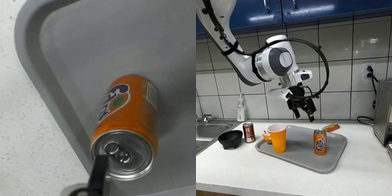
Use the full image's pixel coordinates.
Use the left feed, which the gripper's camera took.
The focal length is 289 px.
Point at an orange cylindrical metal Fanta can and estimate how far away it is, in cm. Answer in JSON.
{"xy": [128, 121], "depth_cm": 22.8}
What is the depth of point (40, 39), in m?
0.292
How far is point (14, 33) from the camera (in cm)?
27.5
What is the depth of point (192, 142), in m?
0.354
